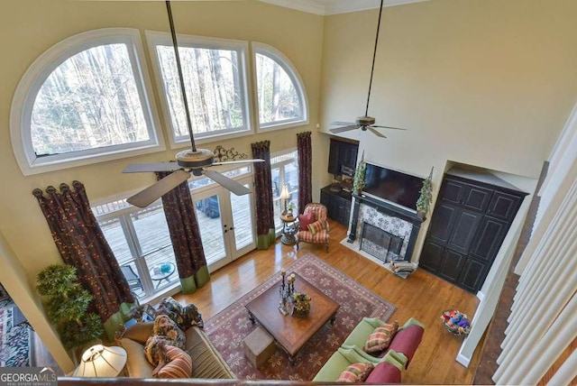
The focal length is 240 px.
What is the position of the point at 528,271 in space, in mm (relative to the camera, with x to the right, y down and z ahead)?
(1222, 397, 1240)

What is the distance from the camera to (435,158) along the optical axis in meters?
4.25

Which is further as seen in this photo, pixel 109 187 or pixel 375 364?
pixel 109 187

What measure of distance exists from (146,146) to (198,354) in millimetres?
2952

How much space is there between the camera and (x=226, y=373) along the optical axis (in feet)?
9.70

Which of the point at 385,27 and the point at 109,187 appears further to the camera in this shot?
the point at 385,27

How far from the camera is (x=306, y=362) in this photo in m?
3.55

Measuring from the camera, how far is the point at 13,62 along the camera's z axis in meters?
2.49

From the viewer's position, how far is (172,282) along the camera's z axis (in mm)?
4590

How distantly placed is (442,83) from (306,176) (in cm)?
318

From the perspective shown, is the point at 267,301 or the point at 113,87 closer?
the point at 113,87

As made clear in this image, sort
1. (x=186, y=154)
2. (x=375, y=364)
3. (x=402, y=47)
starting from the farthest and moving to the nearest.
(x=402, y=47) > (x=375, y=364) > (x=186, y=154)

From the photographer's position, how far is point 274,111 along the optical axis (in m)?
5.11

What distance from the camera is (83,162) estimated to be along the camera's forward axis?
309 cm

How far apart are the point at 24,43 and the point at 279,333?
4.45 meters

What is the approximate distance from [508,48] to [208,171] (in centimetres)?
412

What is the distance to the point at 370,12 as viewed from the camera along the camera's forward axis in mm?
4324

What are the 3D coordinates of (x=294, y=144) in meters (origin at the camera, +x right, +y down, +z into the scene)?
(0.13, -1.09, 5.53)

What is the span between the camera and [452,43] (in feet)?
11.9

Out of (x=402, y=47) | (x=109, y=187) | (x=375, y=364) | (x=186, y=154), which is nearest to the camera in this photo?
(x=186, y=154)

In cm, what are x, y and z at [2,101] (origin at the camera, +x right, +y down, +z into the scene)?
(-296, -95, 252)

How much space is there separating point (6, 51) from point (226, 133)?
259 cm

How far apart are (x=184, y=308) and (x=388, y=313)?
335 centimetres
